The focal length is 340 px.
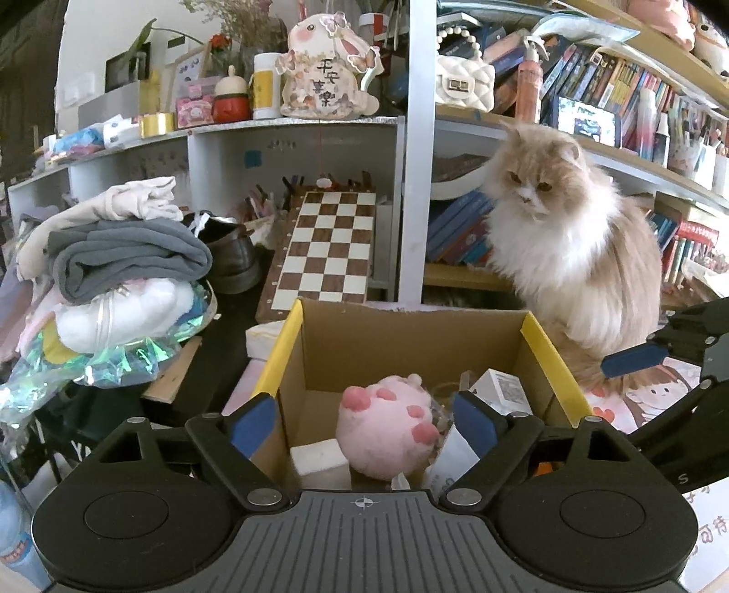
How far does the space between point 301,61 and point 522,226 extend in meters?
0.401

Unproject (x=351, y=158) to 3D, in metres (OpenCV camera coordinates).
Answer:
(-0.036, -0.366, 0.740)

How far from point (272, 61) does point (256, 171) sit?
35.7 cm

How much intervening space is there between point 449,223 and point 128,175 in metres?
0.902

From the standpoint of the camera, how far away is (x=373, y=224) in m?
0.534

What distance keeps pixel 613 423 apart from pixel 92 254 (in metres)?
0.637

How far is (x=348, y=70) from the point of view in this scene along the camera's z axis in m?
0.399

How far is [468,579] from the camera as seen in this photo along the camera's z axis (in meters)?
0.039

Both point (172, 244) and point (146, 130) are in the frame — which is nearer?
point (172, 244)

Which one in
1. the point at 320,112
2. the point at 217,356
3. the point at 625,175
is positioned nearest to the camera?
the point at 217,356

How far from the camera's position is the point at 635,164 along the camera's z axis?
44.7cm

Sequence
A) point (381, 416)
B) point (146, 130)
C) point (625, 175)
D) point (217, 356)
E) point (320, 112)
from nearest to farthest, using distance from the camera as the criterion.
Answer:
point (381, 416) → point (217, 356) → point (320, 112) → point (146, 130) → point (625, 175)

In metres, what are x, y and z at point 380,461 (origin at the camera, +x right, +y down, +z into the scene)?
(0.011, 0.114, 0.247)

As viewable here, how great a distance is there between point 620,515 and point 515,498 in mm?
23

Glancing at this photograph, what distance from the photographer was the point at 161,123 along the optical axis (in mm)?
498

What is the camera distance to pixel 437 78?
416mm

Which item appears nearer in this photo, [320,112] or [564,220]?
[564,220]

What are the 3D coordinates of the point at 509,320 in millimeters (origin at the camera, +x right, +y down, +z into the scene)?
(144, 6, 321)

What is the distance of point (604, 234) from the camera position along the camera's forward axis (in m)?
0.351

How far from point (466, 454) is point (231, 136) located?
78.5 cm

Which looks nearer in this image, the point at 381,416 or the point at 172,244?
the point at 381,416

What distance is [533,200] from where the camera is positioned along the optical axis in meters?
0.358

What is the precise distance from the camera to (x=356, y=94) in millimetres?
416
